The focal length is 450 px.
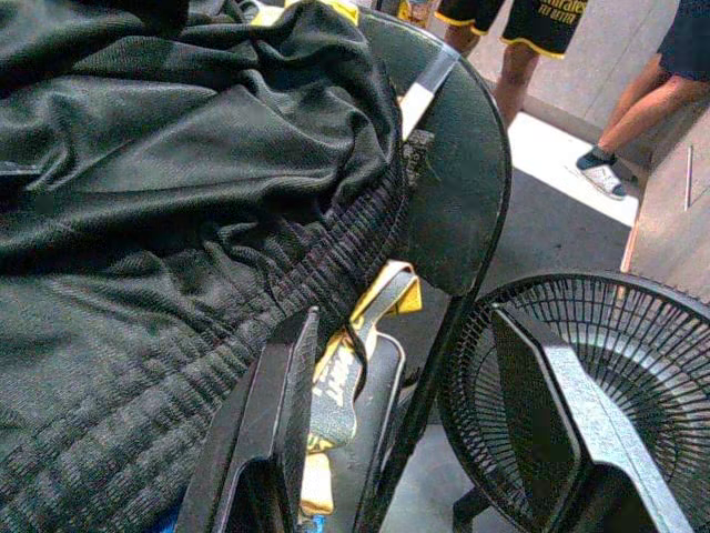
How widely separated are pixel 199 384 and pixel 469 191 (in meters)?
0.28

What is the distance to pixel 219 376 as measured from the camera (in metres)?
0.12

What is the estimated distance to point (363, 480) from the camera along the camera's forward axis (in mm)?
442

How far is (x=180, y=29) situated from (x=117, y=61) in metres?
0.03

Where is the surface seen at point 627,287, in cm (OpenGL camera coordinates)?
(24.4, -2.3, -40.0)

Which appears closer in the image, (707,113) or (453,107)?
(453,107)

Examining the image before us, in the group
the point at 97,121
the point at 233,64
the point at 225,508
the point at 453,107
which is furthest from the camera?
the point at 453,107

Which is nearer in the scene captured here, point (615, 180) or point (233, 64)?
point (233, 64)

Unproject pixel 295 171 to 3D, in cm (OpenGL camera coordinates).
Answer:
(-2.2, 3.3, -16.5)

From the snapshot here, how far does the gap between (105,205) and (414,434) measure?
0.41m

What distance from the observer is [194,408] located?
0.367 feet

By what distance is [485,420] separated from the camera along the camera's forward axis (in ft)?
1.67

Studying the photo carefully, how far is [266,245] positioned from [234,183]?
0.075 feet

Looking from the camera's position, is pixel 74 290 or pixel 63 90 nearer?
pixel 74 290

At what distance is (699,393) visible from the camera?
38.7cm

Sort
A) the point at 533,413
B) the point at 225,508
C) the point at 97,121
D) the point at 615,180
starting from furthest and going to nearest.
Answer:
the point at 615,180 > the point at 97,121 > the point at 533,413 > the point at 225,508

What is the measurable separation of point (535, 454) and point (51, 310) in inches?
4.48

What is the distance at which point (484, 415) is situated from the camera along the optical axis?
50.8 centimetres

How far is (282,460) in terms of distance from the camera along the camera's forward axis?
7.0 centimetres

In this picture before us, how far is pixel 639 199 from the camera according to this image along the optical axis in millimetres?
1545

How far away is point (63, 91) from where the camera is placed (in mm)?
138

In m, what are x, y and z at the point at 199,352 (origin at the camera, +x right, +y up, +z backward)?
(-0.042, -0.024, -0.120)

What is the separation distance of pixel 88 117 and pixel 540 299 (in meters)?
0.42
